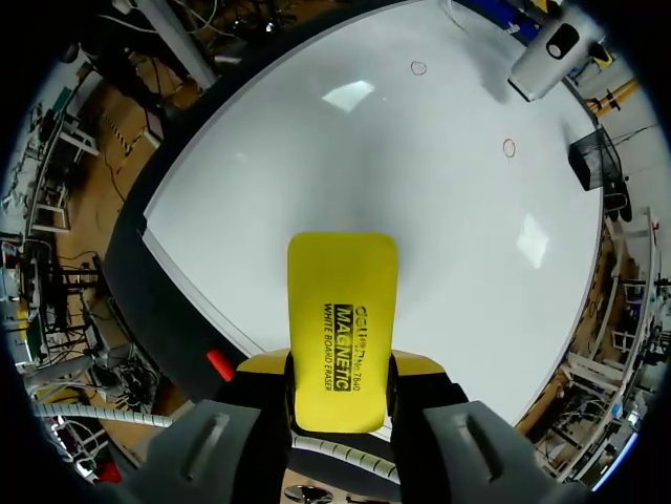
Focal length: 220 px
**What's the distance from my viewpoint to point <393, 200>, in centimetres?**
Around 19.0 centimeters

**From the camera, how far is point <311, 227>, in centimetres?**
Around 19.0 centimeters

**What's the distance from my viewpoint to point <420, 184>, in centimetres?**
Around 19.0 centimeters

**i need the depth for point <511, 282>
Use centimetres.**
Around 18.6 centimeters

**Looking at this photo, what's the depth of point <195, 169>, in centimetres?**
Around 19.4 centimeters

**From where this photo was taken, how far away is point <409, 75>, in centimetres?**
Around 19.6 centimeters

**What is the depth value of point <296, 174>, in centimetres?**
Around 19.1 centimeters

